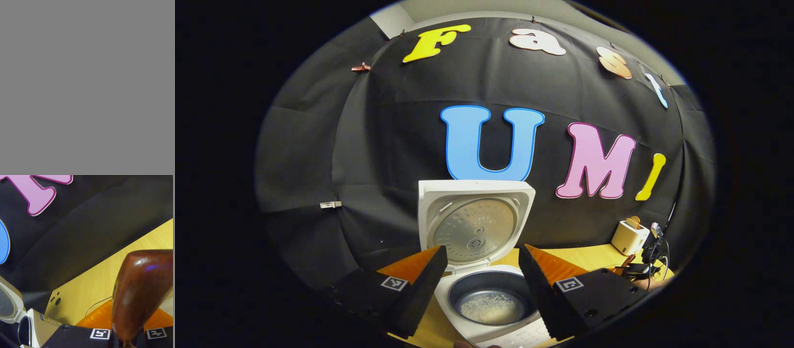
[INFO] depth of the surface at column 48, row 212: 33.4 centimeters
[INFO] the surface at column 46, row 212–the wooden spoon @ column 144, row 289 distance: 37.8 centimeters
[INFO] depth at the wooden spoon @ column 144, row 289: 5.1 centimeters
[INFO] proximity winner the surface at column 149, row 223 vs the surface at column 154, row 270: The surface at column 154, row 270
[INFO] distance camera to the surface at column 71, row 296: 50.7 centimeters
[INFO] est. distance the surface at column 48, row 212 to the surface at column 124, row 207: 25.7 centimeters
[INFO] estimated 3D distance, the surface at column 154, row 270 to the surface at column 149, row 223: 42.1 centimeters
